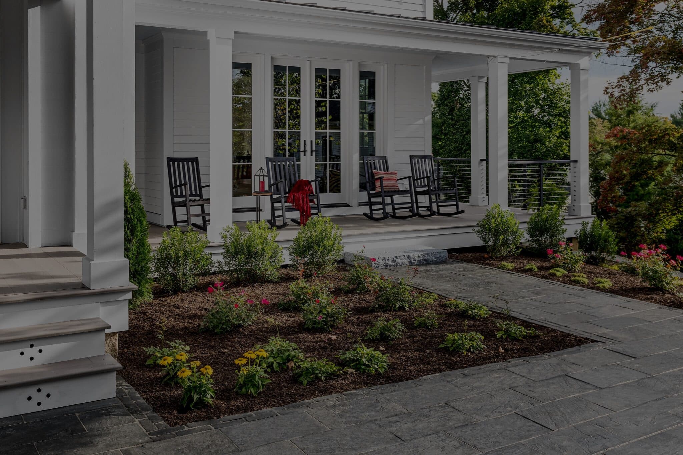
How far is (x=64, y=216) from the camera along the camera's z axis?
5.61 meters

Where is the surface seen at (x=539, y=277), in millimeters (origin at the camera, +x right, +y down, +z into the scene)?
(2202, 554, 7039)

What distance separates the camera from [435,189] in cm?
951

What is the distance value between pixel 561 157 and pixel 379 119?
10672 millimetres

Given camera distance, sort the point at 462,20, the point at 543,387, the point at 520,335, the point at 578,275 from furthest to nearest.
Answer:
1. the point at 462,20
2. the point at 578,275
3. the point at 520,335
4. the point at 543,387

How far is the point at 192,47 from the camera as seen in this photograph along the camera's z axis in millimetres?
8383

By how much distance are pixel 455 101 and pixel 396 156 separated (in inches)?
411

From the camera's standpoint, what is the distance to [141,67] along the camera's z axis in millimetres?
8859

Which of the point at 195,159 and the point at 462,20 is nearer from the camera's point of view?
the point at 195,159

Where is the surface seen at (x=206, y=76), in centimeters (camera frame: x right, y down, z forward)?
(-182, -204, 854)

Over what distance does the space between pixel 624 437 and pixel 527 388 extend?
0.70 meters

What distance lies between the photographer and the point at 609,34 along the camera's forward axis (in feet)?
45.8

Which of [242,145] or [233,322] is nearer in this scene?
[233,322]

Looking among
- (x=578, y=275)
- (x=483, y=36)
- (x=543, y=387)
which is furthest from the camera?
(x=483, y=36)

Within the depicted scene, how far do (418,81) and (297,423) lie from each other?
7.95 m

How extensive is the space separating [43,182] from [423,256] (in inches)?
170

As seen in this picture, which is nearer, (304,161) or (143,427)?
(143,427)

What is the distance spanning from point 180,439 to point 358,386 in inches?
45.3

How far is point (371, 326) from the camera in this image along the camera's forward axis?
16.4ft

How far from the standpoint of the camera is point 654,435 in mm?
3020

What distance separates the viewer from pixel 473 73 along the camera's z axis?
11508 millimetres

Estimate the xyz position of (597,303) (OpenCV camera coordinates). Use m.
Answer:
(2.36, 0.70, 5.80)

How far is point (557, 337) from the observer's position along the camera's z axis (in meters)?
4.68
